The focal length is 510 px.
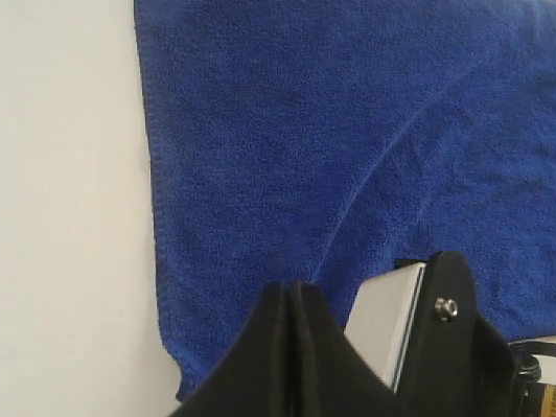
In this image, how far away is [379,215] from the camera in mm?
322

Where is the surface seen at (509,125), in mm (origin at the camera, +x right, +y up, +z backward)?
(174, 62, -384)

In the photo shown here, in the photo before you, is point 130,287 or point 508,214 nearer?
point 130,287

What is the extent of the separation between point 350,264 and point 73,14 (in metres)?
0.208

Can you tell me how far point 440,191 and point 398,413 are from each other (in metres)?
0.294

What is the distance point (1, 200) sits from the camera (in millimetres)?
241

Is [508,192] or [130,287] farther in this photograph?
[508,192]

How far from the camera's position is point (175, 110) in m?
0.282

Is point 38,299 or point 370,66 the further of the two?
point 370,66

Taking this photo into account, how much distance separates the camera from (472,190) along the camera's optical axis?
0.358 m

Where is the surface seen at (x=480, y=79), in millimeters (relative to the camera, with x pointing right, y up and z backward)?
(151, 96, -381)

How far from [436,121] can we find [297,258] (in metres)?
0.147

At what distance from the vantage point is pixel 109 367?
9.66 inches

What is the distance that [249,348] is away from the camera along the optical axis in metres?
0.088

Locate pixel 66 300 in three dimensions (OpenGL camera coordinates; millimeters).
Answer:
(-98, -42, -244)

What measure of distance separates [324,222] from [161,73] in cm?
12.6

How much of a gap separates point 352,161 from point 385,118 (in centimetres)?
4.2

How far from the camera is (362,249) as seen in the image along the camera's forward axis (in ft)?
1.024

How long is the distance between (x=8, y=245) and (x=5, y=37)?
0.343 ft

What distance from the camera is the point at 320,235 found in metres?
0.302

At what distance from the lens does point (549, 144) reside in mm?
399
